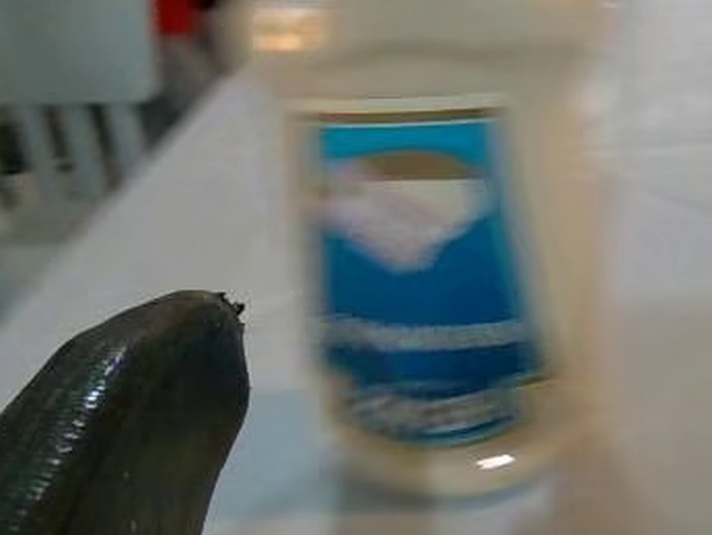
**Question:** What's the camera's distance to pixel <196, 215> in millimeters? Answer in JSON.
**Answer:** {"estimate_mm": 336}

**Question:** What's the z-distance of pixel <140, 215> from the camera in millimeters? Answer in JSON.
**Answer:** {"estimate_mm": 342}

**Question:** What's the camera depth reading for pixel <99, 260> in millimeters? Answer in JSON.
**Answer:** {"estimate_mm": 313}

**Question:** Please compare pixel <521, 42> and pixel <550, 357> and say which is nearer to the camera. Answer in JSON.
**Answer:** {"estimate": "pixel <521, 42>"}

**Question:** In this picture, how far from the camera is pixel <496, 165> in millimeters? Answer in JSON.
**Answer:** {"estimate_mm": 141}

